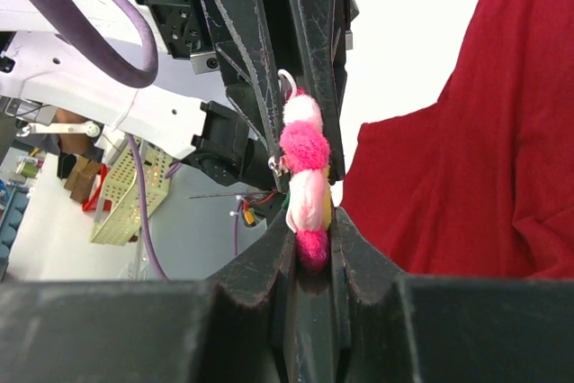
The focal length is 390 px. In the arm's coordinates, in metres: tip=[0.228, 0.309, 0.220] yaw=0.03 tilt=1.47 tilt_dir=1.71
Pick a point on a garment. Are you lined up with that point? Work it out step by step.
Garment: pixel (547, 188)
Where the gripper would land, going straight down: (532, 299)
Error right in the image ≈ 0.032 m
Error up in the image ≈ 0.074 m
Image right, in the arm's axes = (cos(yaw), sin(yaw)) = (cos(0.03), sin(0.03)) = (1.000, 0.030)
Image up, in the arm's axes = (-sin(yaw), cos(yaw)) = (-0.030, 1.000)
Move = error right · image right + error up · image up = 0.032 · (1.000, 0.030) + 0.074 · (-0.030, 1.000) = (0.030, 0.075) m
Goal = tip + move = (0.228, 0.309) + (0.030, 0.075) = (0.258, 0.384) m
Length of the move = √(0.030² + 0.075²) = 0.081 m
Lined up (within 0.02 m)? 0.081 ≥ 0.02, so no
